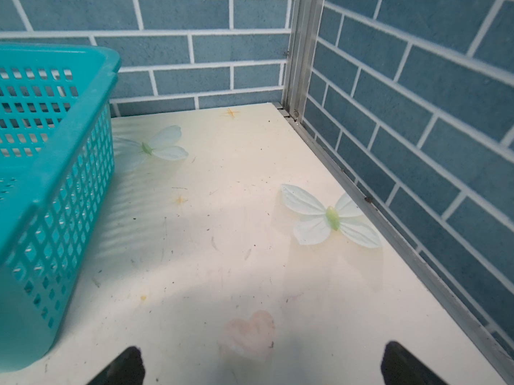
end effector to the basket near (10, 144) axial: 195 mm
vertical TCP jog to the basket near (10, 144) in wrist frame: Up: 34 mm
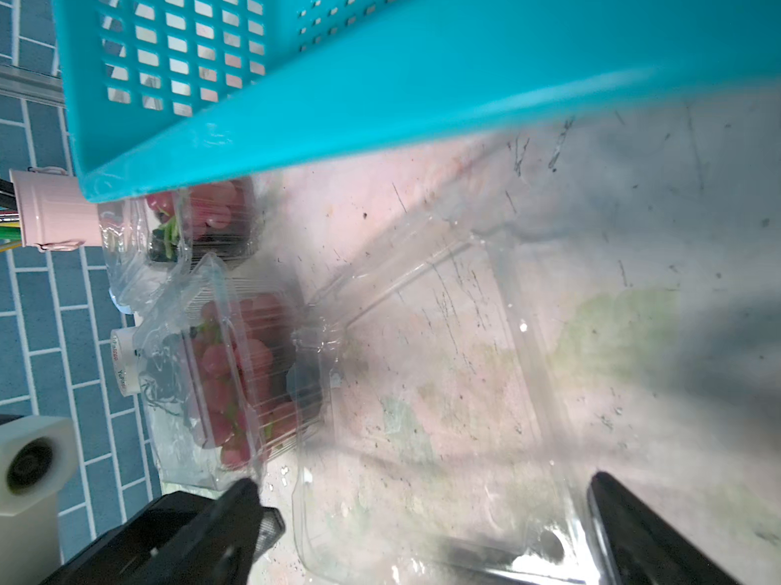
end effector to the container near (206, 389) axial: 94 mm
